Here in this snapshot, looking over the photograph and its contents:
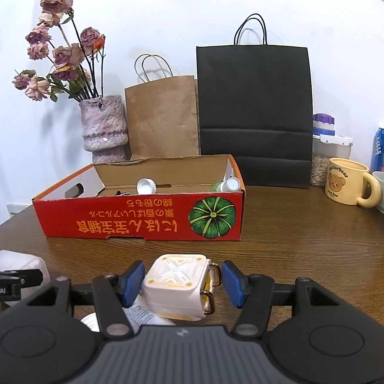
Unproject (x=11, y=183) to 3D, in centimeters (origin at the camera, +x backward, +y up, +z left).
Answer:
(-89.8, 7.2, 97.6)

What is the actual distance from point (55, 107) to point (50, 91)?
0.245 m

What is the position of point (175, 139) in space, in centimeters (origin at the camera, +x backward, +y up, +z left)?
(-54.4, 13.3, 4.1)

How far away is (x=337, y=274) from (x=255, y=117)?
0.354 meters

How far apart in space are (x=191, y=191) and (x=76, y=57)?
1.418 ft

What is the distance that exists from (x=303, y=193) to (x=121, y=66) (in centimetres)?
61.4

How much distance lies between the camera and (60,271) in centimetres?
23.5

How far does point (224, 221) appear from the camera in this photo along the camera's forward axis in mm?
275

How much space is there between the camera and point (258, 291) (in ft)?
0.255

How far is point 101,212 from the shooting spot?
0.932 ft

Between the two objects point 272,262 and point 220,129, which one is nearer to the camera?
point 272,262

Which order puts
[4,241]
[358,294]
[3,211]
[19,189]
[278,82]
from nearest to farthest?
1. [358,294]
2. [4,241]
3. [278,82]
4. [19,189]
5. [3,211]

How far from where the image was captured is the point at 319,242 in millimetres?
266

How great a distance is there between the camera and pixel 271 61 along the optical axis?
392 millimetres

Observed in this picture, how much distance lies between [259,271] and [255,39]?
564 millimetres

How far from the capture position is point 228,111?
0.457 m

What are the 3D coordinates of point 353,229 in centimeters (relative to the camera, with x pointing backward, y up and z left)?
(-28.3, -5.4, -26.5)

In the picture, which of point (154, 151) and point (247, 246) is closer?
point (247, 246)

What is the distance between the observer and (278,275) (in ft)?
0.707

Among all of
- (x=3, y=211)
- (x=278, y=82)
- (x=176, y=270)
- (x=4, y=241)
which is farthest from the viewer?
(x=3, y=211)

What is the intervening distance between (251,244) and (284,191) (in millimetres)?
225

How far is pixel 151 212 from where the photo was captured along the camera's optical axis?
0.278 meters

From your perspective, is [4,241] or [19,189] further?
[19,189]
